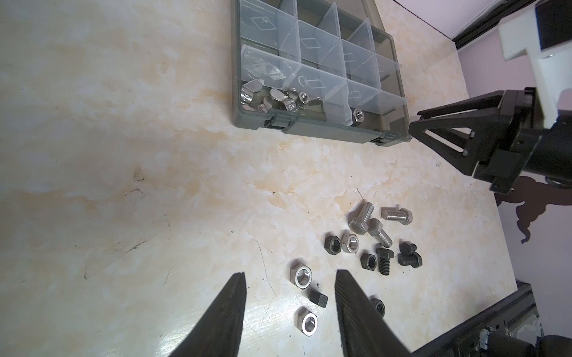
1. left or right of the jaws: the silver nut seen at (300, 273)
right
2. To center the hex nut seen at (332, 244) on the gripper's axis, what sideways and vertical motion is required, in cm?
6.4 cm right / 12.4 cm down
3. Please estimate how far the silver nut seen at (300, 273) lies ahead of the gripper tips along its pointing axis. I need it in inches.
approx. 4.1 in
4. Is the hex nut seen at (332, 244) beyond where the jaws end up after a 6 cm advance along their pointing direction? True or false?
true
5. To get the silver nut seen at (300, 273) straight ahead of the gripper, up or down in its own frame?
down
